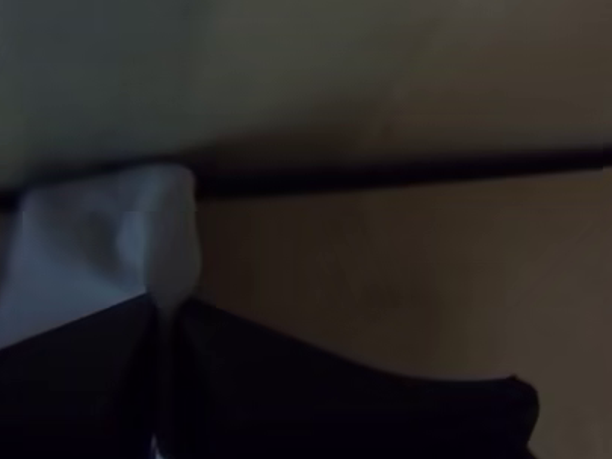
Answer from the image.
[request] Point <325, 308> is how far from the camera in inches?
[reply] 6.7 inches
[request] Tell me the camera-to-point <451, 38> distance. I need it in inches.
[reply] 5.4 inches
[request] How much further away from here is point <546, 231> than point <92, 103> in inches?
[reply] 1.8 inches
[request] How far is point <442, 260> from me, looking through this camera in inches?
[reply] 7.1 inches
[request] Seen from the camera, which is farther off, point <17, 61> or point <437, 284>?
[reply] Point <437, 284>
